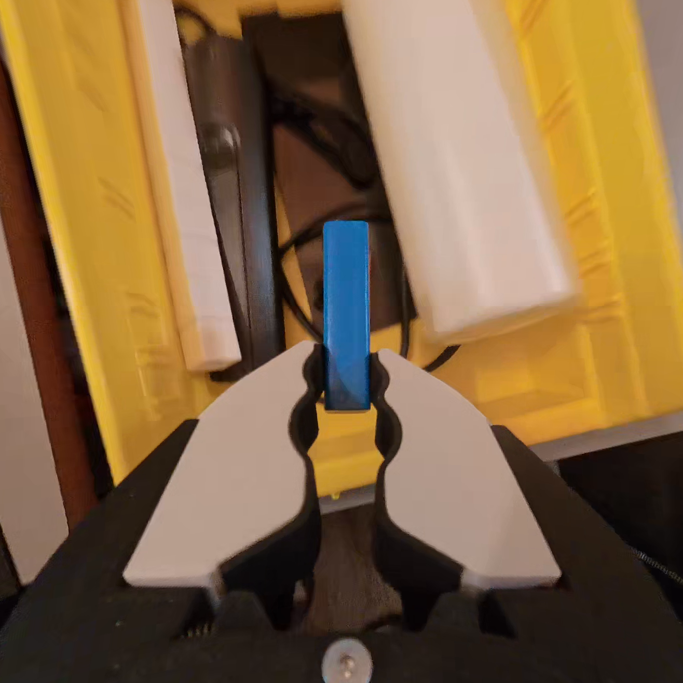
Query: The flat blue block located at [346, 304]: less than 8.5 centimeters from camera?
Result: no
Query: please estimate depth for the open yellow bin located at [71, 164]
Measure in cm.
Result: 16.5 centimeters
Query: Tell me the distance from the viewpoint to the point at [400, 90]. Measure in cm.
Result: 19.6 centimeters
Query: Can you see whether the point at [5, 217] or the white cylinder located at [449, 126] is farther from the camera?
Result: the point at [5, 217]
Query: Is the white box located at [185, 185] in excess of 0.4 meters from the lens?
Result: no
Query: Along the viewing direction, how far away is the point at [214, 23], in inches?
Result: 10.3 inches
